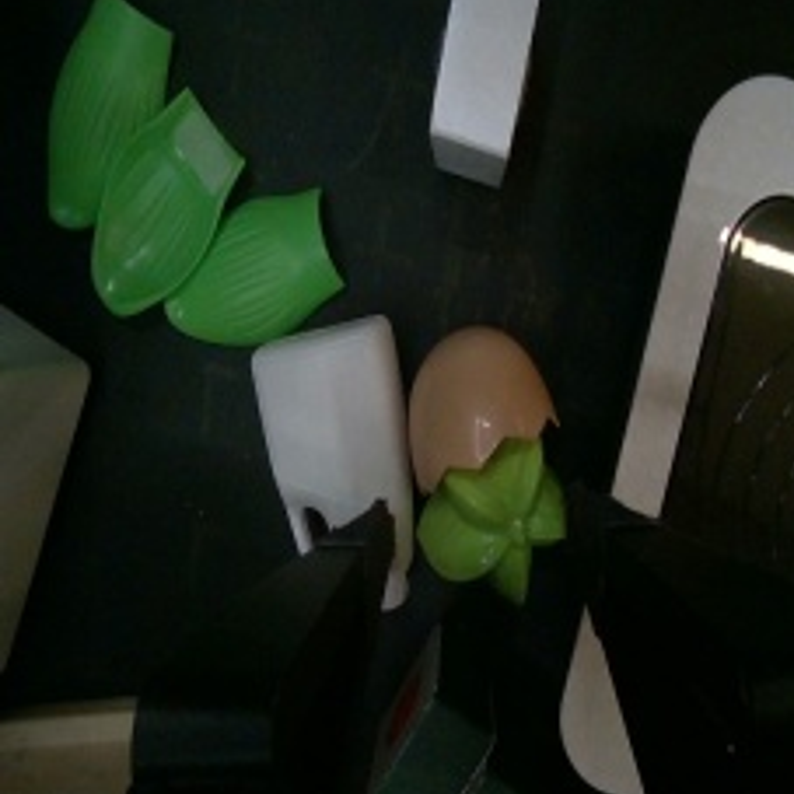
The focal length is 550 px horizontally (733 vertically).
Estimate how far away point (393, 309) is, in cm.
17.4
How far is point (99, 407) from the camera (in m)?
0.18
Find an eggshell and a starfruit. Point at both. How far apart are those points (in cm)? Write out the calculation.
Eggshell: pixel (480, 393), depth ≈ 14.7 cm
Starfruit: pixel (494, 519), depth ≈ 14.6 cm
Offset in the image plane ≈ 2.5 cm
Depth offset = 14.7 − 14.6 = 0.1 cm
Straight-line distance = √(offset in the image plane² + depth offset²) = √(2.5² + 0.1²) = 2.5 cm
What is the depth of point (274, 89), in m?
0.17
